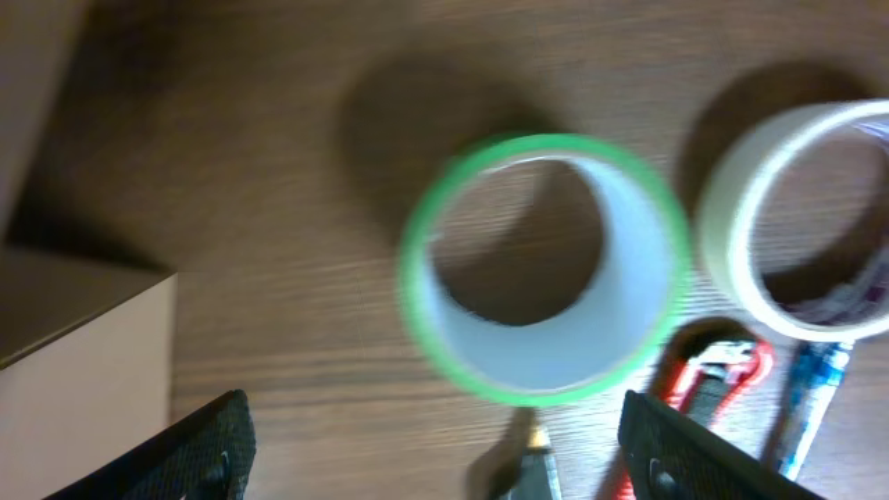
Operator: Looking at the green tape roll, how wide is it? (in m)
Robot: 0.09 m
